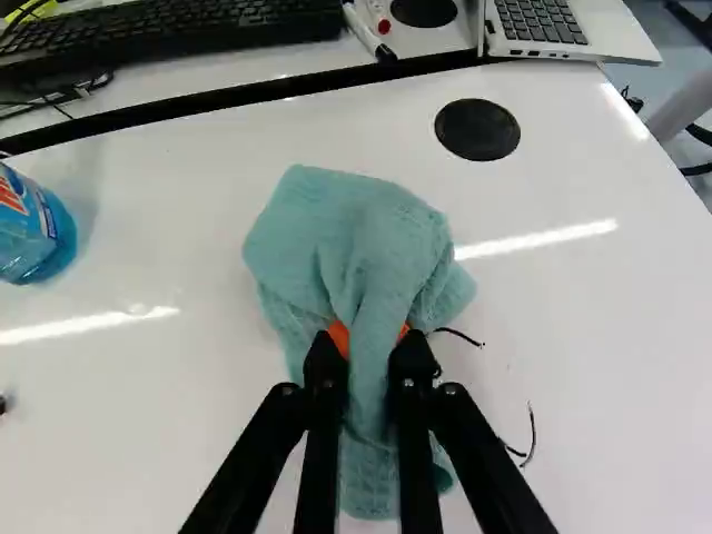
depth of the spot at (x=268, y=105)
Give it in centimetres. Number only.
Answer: 30.2
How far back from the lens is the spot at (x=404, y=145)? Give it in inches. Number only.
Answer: 11.0
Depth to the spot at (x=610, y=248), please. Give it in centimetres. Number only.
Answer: 23.6
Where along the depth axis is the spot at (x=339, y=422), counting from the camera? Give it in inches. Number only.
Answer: 4.6
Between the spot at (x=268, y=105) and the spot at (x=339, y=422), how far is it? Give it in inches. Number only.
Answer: 13.2
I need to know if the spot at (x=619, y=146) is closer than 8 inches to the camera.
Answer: nope
